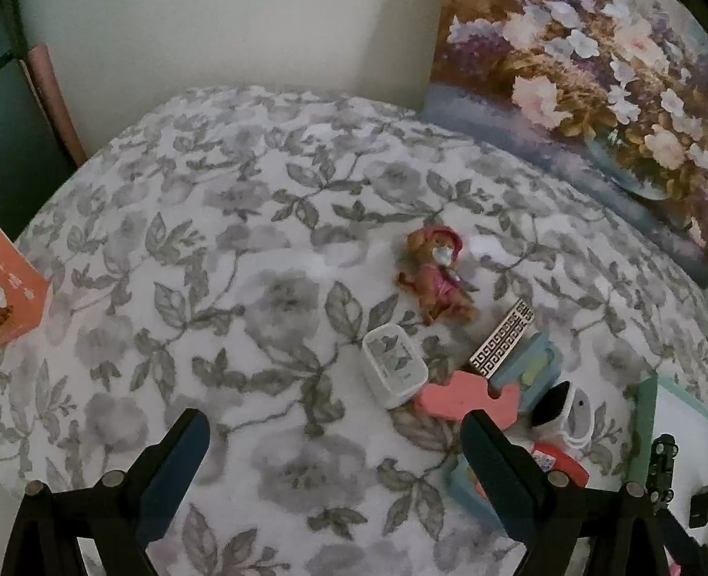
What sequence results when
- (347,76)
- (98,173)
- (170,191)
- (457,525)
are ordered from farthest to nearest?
1. (347,76)
2. (98,173)
3. (170,191)
4. (457,525)

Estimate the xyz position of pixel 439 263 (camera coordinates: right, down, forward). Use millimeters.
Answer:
(65, -19, 236)

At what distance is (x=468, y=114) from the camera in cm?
37.9

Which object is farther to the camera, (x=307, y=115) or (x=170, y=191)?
(x=307, y=115)

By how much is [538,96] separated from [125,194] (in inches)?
21.70

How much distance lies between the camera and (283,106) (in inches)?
16.89

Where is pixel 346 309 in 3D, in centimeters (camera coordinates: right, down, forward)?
(-0.5, 1.6, 23.8)

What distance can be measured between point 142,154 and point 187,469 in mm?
477

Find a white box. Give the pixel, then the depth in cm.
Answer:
(394, 366), 17.4 cm

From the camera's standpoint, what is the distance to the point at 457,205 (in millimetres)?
311

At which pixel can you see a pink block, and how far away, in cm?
[467, 400], 18.4 cm

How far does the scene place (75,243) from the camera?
0.274 m

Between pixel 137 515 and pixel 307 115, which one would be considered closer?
pixel 137 515

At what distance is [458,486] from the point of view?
0.512 feet

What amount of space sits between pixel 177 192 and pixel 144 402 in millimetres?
239

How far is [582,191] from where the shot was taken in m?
0.363

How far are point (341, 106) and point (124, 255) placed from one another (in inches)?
14.36

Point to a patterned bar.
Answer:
(501,340)

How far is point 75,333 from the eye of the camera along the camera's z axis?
8.30 inches

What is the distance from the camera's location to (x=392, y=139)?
0.376 metres
